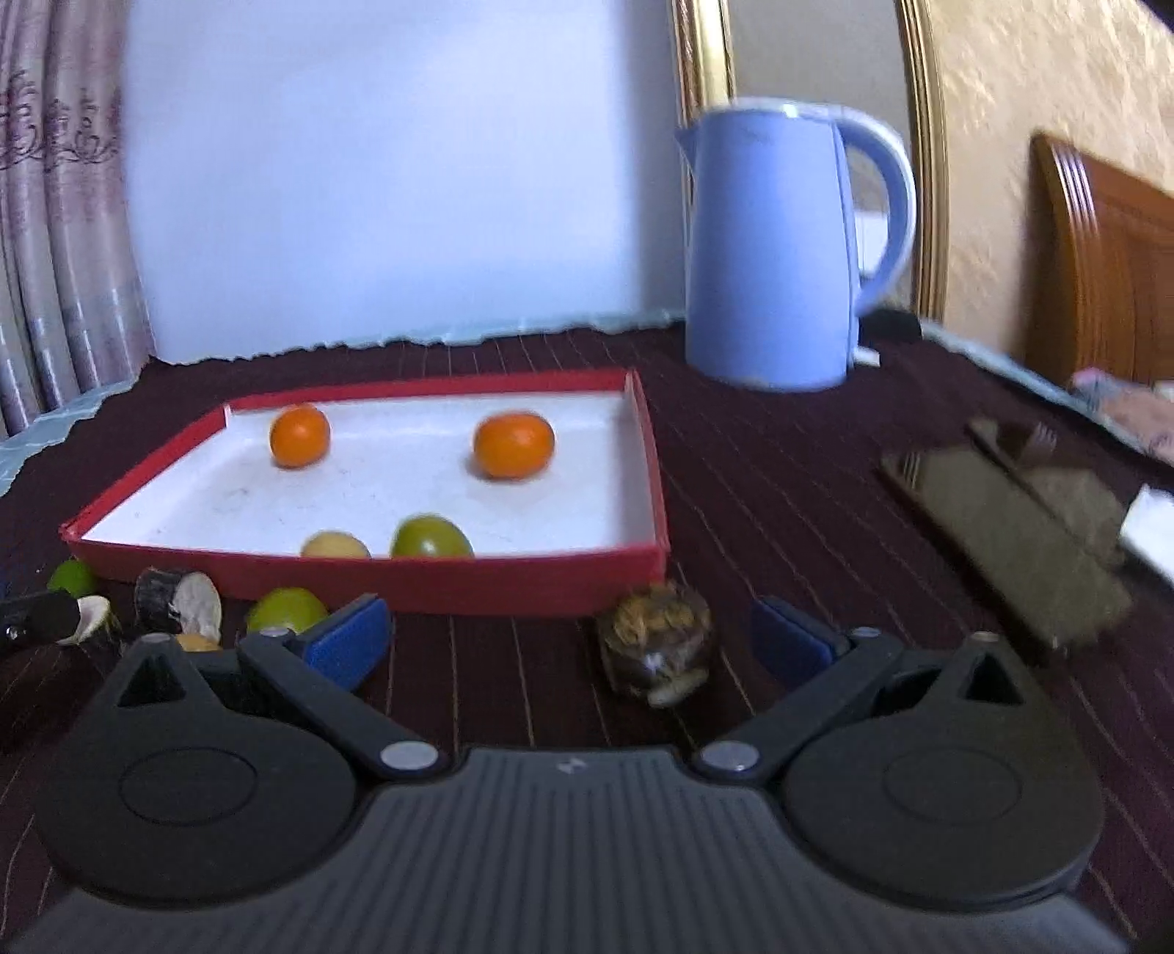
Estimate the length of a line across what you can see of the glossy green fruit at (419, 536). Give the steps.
True span ≈ 2.7 cm
Endpoints: (395, 536), (464, 536)
Apparent span = 464 − 395 = 69 px
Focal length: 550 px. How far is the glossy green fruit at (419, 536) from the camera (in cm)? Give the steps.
Depth = focal length × true span / apparent span = 550 × 2.7 / 69 = 21.5 cm
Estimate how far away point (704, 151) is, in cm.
38.6
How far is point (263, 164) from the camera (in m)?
0.813
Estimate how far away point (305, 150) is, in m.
0.801
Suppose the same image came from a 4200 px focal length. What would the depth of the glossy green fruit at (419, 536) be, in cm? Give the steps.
Depth = focal length × true span / apparent span = 4200 × 2.7 / 69 = 164.3 cm
